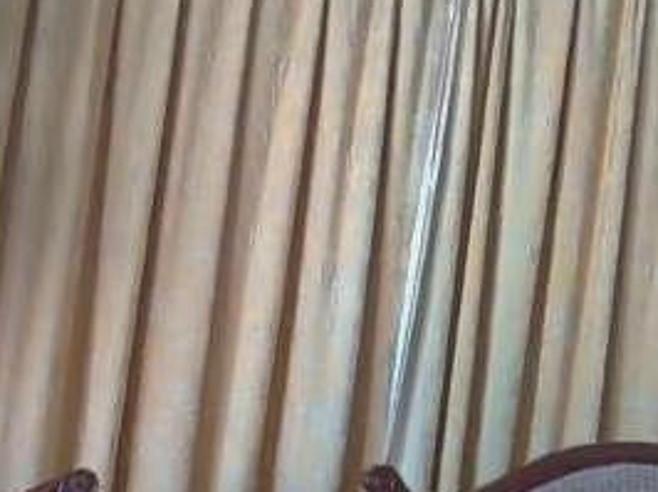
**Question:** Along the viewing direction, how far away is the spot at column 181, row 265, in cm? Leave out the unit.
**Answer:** 231.0

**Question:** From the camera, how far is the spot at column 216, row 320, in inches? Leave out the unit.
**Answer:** 90.9

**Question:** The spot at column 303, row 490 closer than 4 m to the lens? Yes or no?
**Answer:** yes

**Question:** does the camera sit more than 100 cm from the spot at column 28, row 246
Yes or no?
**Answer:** yes

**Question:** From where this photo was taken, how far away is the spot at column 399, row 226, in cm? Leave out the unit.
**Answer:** 243.5

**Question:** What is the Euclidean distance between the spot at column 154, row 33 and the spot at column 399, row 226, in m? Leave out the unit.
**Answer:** 0.744

